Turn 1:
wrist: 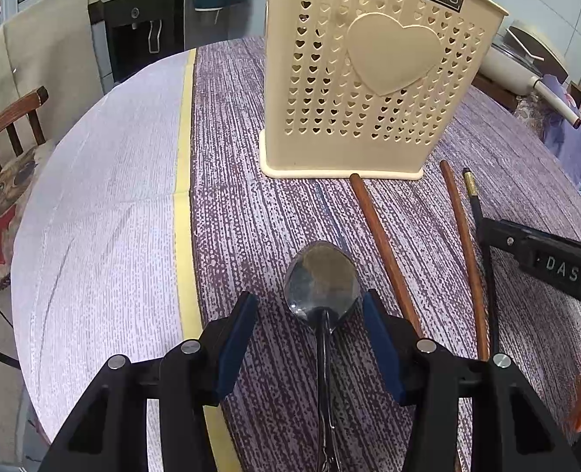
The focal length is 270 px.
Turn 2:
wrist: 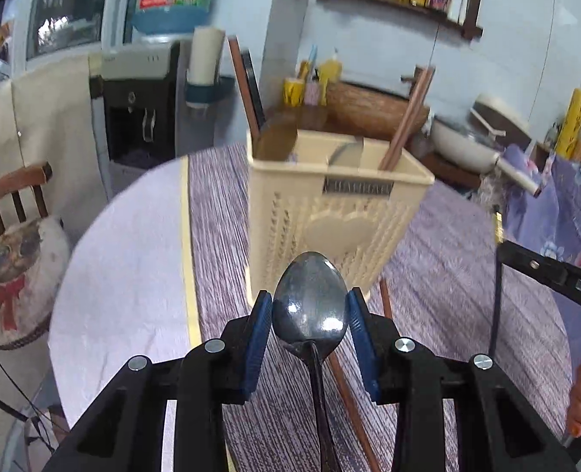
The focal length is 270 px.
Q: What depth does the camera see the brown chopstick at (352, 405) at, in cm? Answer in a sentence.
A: I'd say 18.5 centimetres.
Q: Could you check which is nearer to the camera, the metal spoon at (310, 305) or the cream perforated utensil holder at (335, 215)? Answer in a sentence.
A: The metal spoon is the nearer one.
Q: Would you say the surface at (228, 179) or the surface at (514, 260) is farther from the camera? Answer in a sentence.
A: The surface at (228, 179) is deeper.
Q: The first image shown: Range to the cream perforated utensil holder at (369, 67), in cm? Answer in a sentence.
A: The depth is 11.5 centimetres.
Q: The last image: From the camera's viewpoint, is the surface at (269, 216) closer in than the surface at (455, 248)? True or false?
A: True
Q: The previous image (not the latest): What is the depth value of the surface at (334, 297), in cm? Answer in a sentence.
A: I'd say 12.0 centimetres.
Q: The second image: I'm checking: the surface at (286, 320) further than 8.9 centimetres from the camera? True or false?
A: True
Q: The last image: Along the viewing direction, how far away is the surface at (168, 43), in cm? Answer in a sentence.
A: That's 49.6 centimetres.
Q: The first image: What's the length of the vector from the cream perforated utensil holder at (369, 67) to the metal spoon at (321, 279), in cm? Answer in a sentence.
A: The distance is about 11.3 centimetres.
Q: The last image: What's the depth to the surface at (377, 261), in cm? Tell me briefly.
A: Approximately 23.5 centimetres.
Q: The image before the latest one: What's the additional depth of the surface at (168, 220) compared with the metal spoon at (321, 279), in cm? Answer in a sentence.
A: It's 2.7 centimetres deeper.
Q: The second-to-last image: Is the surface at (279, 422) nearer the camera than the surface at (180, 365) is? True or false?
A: False
